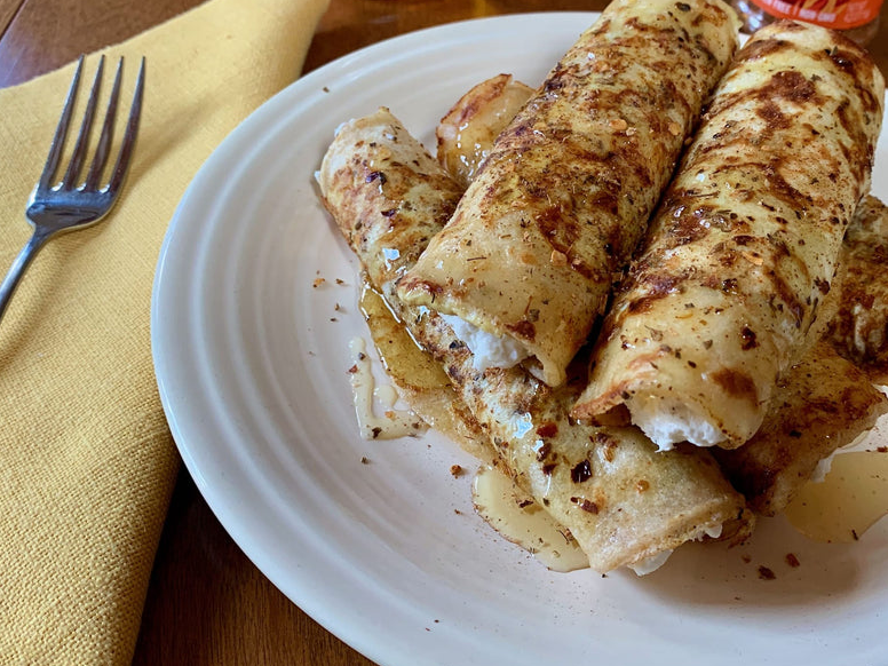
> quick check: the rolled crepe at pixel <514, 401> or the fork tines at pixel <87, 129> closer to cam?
The rolled crepe.
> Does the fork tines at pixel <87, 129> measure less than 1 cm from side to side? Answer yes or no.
No.
